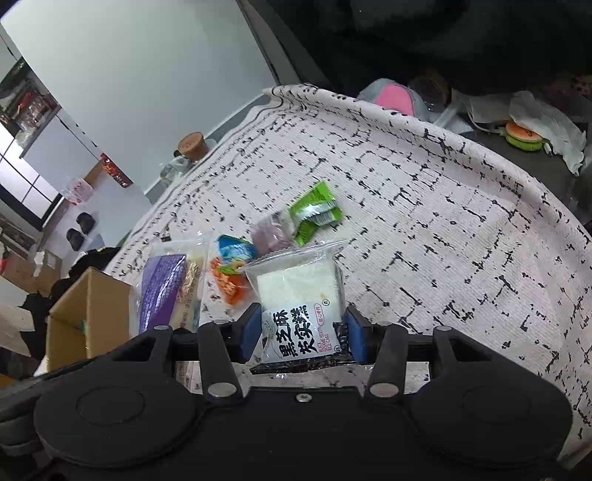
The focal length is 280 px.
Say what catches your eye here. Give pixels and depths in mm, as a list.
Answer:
- burger toy [523, 134]: 253 mm
- white sesame rice cake packet [300, 299]: 133 mm

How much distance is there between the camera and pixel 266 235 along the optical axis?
27.1 centimetres

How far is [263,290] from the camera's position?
5.53 inches

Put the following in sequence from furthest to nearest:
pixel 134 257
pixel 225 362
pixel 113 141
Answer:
pixel 113 141, pixel 134 257, pixel 225 362

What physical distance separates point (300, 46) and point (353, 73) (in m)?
0.078

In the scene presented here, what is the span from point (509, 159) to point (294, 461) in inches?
15.11

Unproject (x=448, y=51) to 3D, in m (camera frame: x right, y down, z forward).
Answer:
(0.156, -0.206, 0.213)

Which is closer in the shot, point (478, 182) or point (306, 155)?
point (478, 182)

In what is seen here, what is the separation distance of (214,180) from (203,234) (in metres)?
0.090

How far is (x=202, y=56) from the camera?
3.326 feet

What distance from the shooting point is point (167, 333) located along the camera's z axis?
0.083m

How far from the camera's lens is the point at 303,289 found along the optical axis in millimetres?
135

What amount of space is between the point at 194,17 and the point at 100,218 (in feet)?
4.433

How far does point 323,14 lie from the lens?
27.0cm

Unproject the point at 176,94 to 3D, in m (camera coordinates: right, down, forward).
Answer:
(-0.597, -0.699, 1.061)

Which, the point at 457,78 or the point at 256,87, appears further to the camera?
the point at 256,87

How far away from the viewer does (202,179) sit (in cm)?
40.0

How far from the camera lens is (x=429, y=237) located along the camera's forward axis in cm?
23.3
